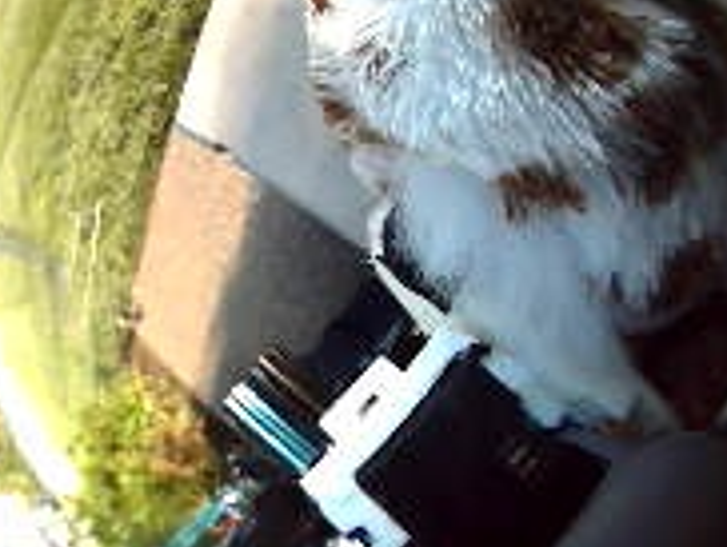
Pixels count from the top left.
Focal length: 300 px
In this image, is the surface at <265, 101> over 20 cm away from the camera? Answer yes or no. yes
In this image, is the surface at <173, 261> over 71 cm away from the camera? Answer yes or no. yes
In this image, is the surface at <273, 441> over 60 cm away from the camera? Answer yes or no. no
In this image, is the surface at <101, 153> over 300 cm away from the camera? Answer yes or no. no
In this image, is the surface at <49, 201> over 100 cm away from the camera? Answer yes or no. yes
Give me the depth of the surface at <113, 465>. It's about 117 cm away.
